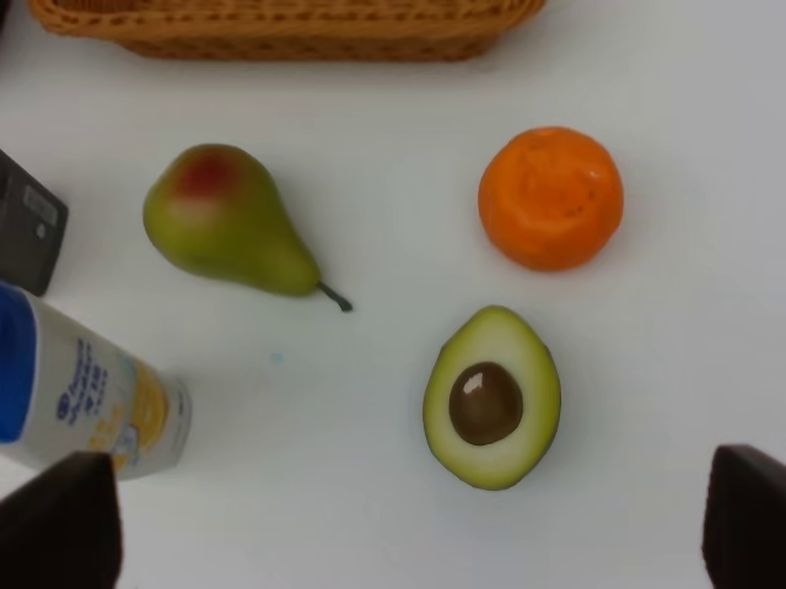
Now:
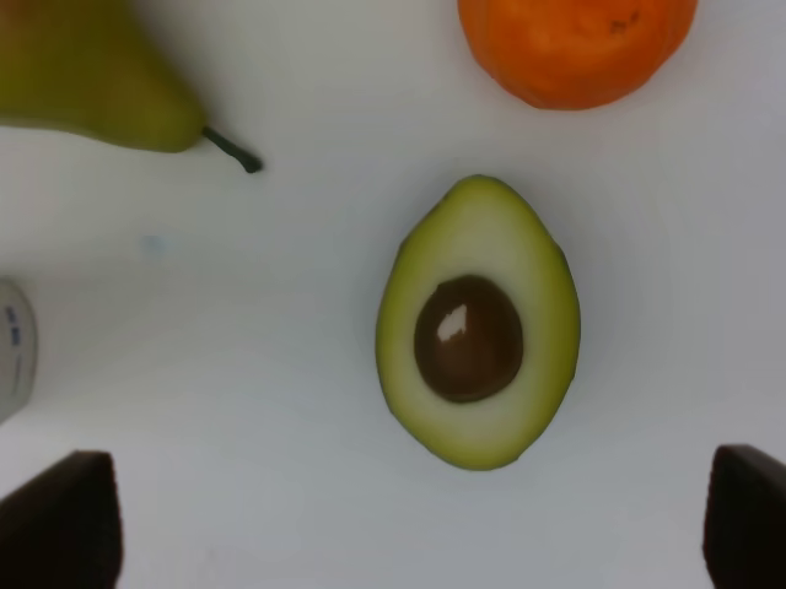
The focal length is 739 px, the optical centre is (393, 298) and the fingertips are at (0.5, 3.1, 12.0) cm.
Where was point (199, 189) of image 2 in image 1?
[310, 322]
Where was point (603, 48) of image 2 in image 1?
[564, 226]
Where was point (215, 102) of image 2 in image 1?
[327, 267]
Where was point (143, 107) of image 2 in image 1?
[283, 262]
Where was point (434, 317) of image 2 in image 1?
[461, 383]
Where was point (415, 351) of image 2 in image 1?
[449, 411]
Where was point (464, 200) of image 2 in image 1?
[483, 319]
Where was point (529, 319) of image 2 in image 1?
[526, 389]
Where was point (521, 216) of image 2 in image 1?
[519, 327]
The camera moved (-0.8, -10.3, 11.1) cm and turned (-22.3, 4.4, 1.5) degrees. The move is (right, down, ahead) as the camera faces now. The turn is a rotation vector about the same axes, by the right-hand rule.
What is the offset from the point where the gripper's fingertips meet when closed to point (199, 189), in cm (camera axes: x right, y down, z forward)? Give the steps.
In image 1: (310, 322)
Lens distortion: small
With the camera's turn undone = (310, 322) rotated by (22.3, -4.4, -1.5) degrees = (240, 24)
Disparity in y = 24 − 189 = -165 px
Pixels from centre = 24 − 298 = -274 px
Depth = (focal length × move down − pixels from centre × move ahead) / disparity = (739 × (-10.3) − (-274) × 11.1) / (-165) = (-7611.7 − (-3041.4)) / (-165) = -4570.3 / (-165) = 27.7 cm
Right of the camera = (x − centre x) × depth / focal length = (199 − 393) × 27.7 / 739 = -7.3 cm
Down from the camera = (y − centre y) × depth / focal length = (189 − 298) × 27.7 / 739 = -4.1 cm
From the fingertips = (right, down, depth) − fingertips = (-7.3, -4.1, 27.7) − (0.5, 3.1, 12.0) = (-7.8, -7.2, 15.7) cm
Would the fingertips close on that exact spot? no
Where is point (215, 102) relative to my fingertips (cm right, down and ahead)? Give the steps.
In image 1: (327, 267)
Lens distortion: small
With the camera's turn undone = (327, 267) rotated by (22.3, -4.4, -1.5) degrees = (254, -41)
Disparity in y = -41 − 102 = -143 px
Pixels from centre = -41 − 298 = -339 px
Depth = (focal length × move down − pixels from centre × move ahead) / disparity = (739 × (-10.3) − (-339) × 11.1) / (-143) = (-7611.7 − (-3762.9)) / (-143) = -3848.8 / (-143) = 26.9 cm
Right of the camera = (x − centre x) × depth / focal length = (215 − 393) × 26.9 / 739 = -6.5 cm
Down from the camera = (y − centre y) × depth / focal length = (102 − 298) × 26.9 / 739 = -7.1 cm
From the fingertips = (right, down, depth) − fingertips = (-6.5, -7.1, 26.9) − (0.5, 3.1, 12.0) = (-7.0, -10.2, 14.9) cm
Would the fingertips close on that exact spot? no
